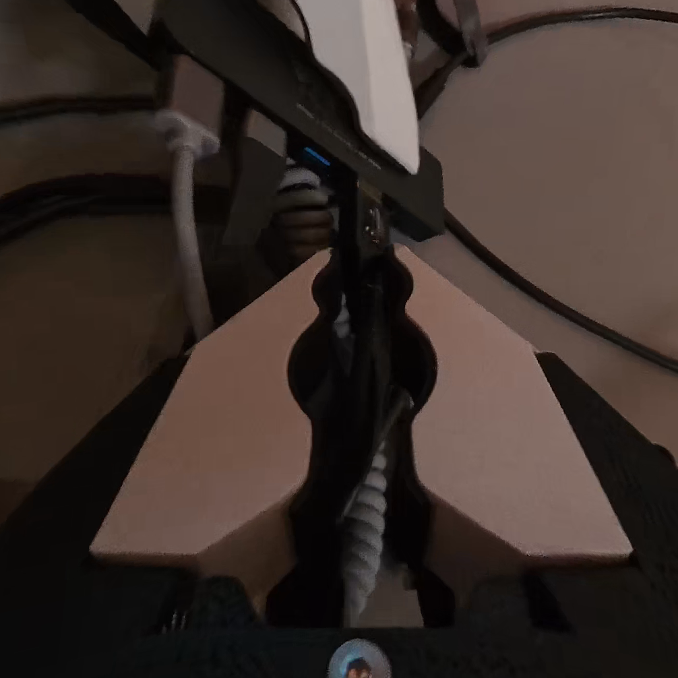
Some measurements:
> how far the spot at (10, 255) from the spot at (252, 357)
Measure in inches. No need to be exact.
The distance separating the spot at (10, 255) and the spot at (252, 357) is roughly 5 inches.
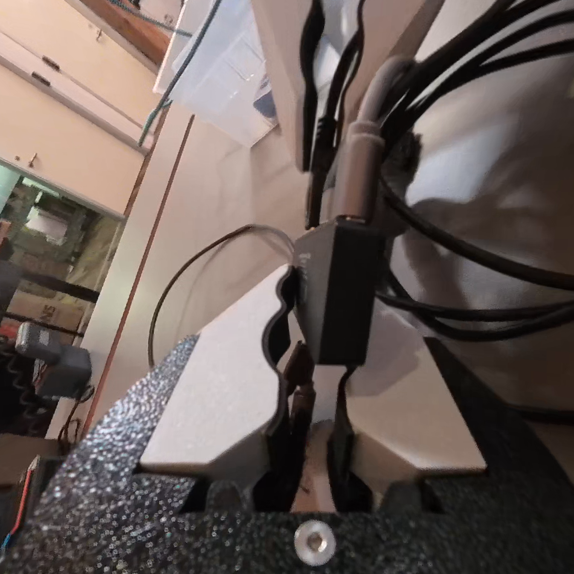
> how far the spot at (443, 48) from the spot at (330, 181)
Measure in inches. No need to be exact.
The distance separating the spot at (443, 48) and the spot at (330, 181) is roughly 2 inches.
